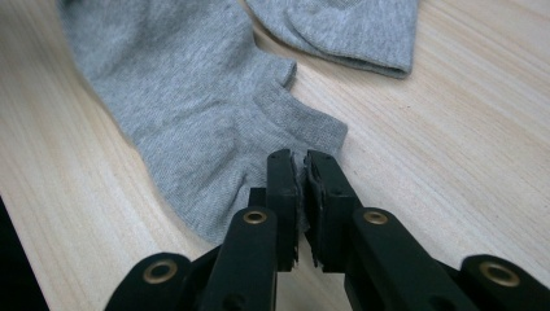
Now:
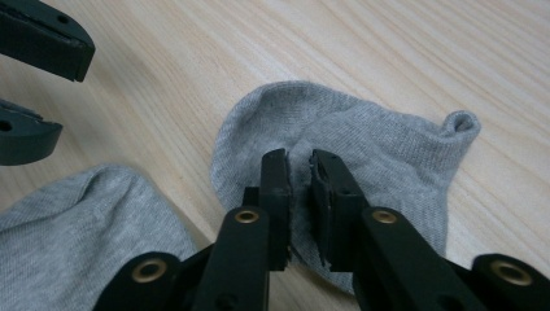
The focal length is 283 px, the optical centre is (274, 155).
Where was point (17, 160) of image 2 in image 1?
moved
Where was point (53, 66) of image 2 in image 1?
moved
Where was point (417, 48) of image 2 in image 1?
out of view
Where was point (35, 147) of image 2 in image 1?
moved
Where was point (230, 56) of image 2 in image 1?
out of view
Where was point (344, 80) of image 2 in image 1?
out of view
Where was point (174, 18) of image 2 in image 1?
out of view
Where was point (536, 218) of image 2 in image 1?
[497, 18]
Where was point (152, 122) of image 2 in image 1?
out of view
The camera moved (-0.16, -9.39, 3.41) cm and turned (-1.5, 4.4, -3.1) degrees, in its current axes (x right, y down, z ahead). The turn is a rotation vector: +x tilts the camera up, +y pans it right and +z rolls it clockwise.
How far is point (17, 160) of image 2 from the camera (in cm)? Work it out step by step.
In image 1: it moved, so can't triangulate
Depth by eye ≈ 8.2 cm
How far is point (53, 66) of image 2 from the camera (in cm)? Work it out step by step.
In image 1: it moved, so can't triangulate
Depth by eye ≈ 10.3 cm
